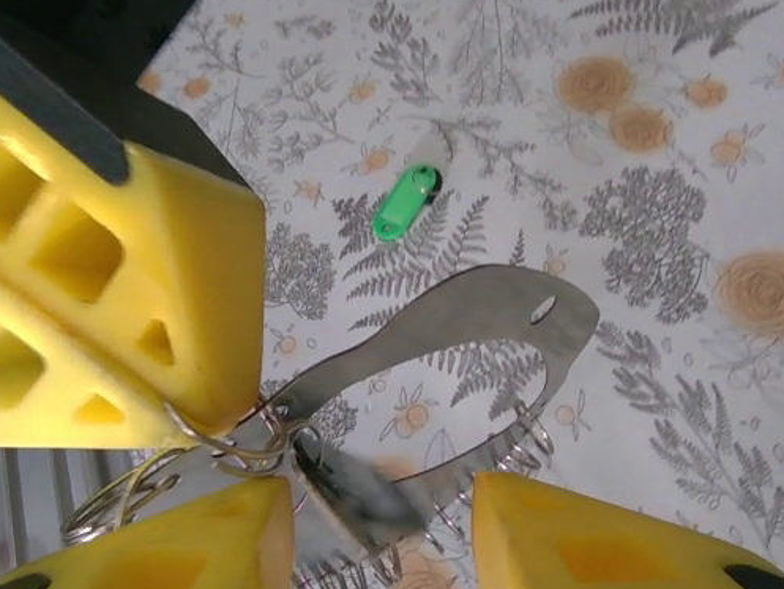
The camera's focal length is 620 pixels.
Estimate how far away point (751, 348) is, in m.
0.260
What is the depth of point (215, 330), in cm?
8.6
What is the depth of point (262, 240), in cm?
10.3
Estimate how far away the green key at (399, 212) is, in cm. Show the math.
Physical size: about 5.1 cm
Edges: (380, 241), (432, 166)
Size in the image = sqrt((432 - 380)^2 + (241 - 166)^2) = 91 px
Depth = focal length * physical size / size in the image = 620 * 5.1 / 91 = 34.7 cm
